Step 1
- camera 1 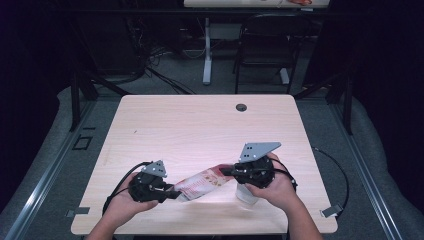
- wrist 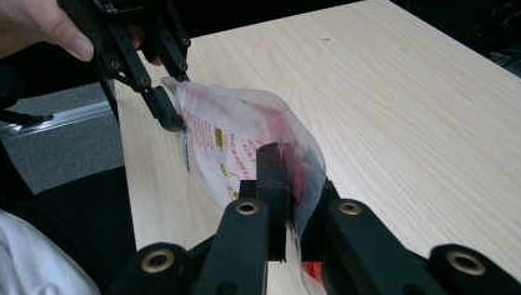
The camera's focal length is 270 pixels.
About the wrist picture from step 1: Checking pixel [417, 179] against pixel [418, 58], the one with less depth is pixel [417, 179].
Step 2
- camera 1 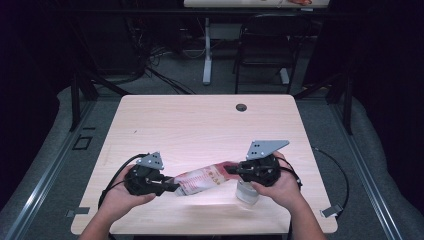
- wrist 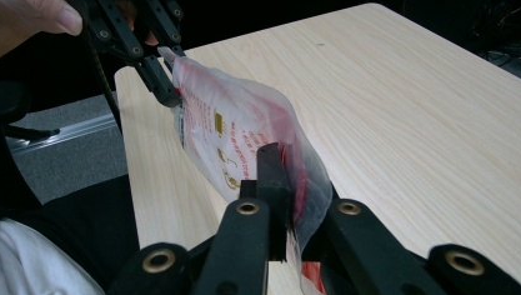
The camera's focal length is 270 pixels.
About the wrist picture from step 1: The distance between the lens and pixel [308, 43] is 50 centimetres.
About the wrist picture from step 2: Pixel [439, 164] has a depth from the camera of 33 centimetres.
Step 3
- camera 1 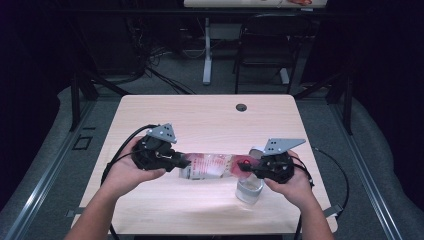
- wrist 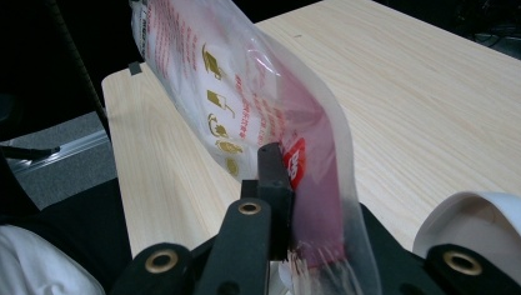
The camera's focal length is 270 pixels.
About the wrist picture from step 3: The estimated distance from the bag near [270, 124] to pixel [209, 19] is 6 centimetres.
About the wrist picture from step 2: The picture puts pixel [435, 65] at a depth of 46 centimetres.
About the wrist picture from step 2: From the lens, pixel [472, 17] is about 130 centimetres away.
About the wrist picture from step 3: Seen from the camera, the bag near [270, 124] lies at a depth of 13 centimetres.
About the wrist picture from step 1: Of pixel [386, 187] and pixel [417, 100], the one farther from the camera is pixel [417, 100].
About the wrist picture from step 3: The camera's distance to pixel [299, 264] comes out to 8 centimetres.
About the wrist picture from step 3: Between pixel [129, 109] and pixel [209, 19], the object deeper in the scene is pixel [129, 109].
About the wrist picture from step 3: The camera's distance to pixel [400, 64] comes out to 44 centimetres.
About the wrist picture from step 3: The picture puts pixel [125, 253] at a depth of 38 centimetres.
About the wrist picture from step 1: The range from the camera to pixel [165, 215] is 29 centimetres.
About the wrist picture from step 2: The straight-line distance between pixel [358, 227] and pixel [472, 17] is 171 centimetres.
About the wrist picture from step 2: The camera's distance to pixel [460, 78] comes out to 44 centimetres.
